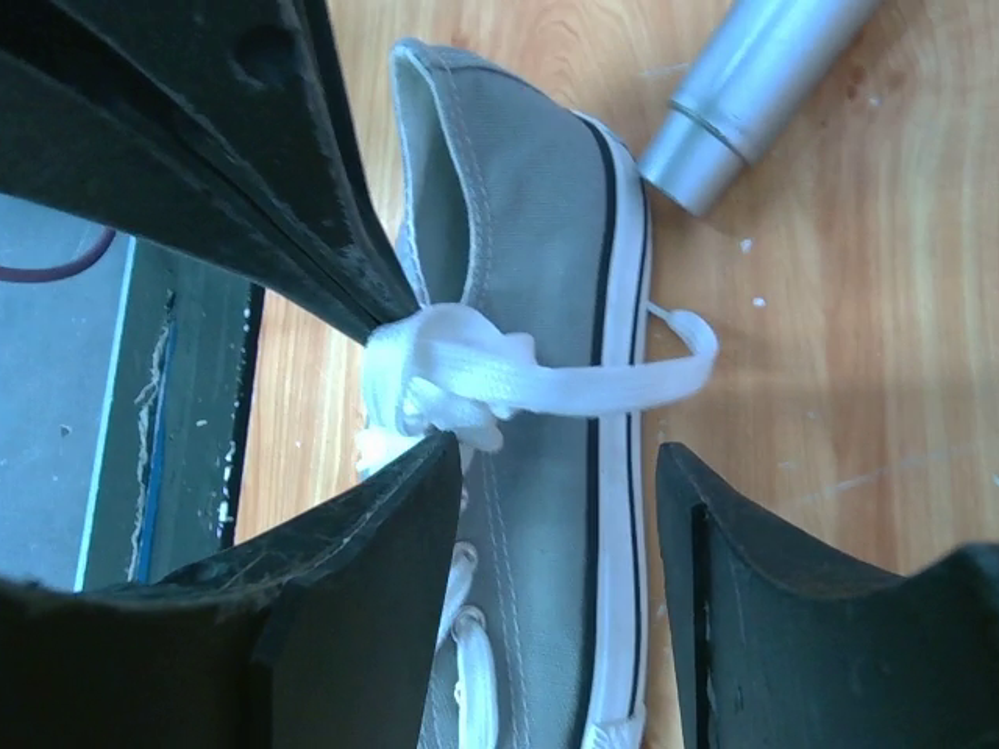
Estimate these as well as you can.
<question>how far from the shoe are the gripper tips right now
(Unit: cm) A rough figure will do.</question>
<answer>6 cm</answer>
<question>Checking: how far is the silver cylinder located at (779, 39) from my camera right now? (Unit: cm) A rough figure will do.</question>
<answer>17 cm</answer>
<question>Which side of the fingers is the silver cylinder on, and how far over? (Unit: cm) A rough figure will do.</question>
<answer>6 cm right</answer>
